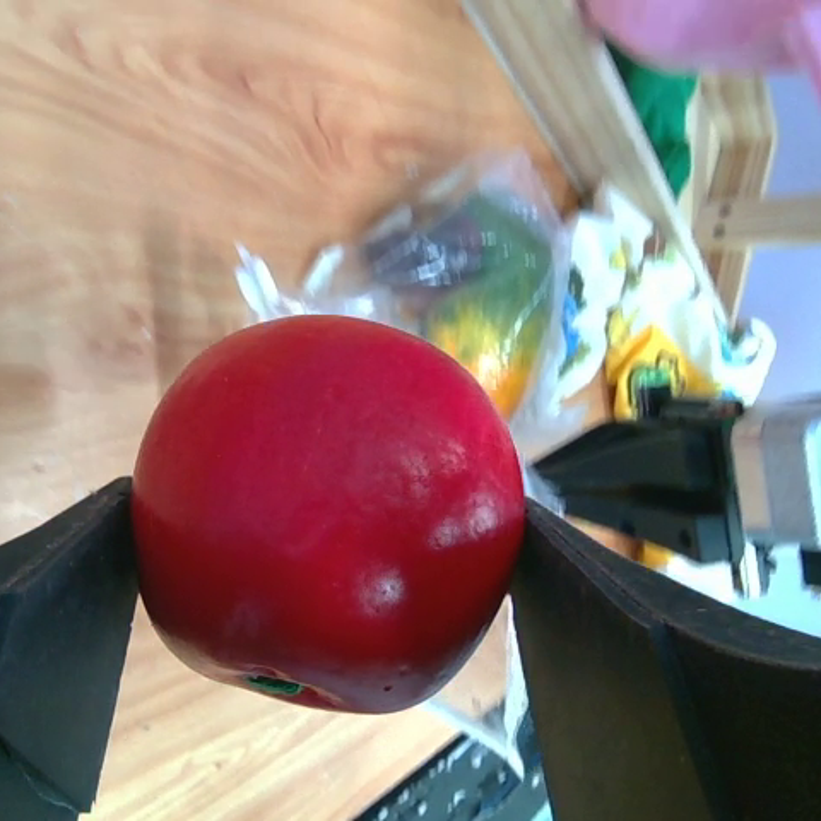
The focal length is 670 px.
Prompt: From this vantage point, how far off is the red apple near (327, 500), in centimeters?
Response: Roughly 10.1 cm.

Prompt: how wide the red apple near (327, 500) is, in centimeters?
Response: It measures about 6.8 cm.

